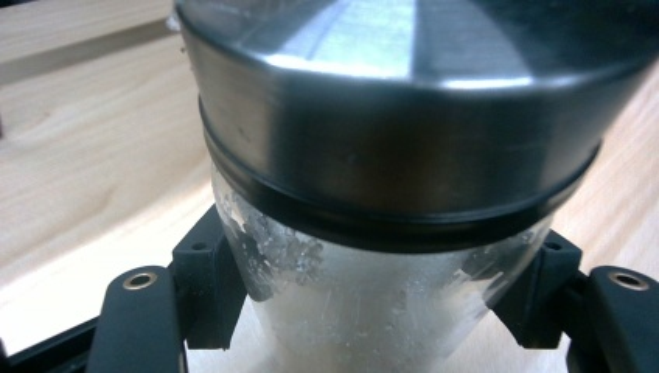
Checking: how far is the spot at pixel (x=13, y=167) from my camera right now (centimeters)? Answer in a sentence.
The range from the camera to the spot at pixel (x=13, y=167) is 17.2 cm.
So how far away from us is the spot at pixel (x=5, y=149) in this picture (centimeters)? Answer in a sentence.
Relative to the camera, the spot at pixel (x=5, y=149) sits at a depth of 18.1 cm.
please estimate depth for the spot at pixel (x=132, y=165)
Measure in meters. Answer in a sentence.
From the lens, the spot at pixel (x=132, y=165) is about 0.175 m away.
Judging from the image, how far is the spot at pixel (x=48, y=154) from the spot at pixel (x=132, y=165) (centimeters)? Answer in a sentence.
Between the spot at pixel (x=48, y=154) and the spot at pixel (x=132, y=165), the distance is 4.8 cm.
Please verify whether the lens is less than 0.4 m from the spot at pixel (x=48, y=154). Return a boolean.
True
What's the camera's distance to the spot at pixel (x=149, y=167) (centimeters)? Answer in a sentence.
Seen from the camera, the spot at pixel (x=149, y=167) lies at a depth of 17.4 cm.
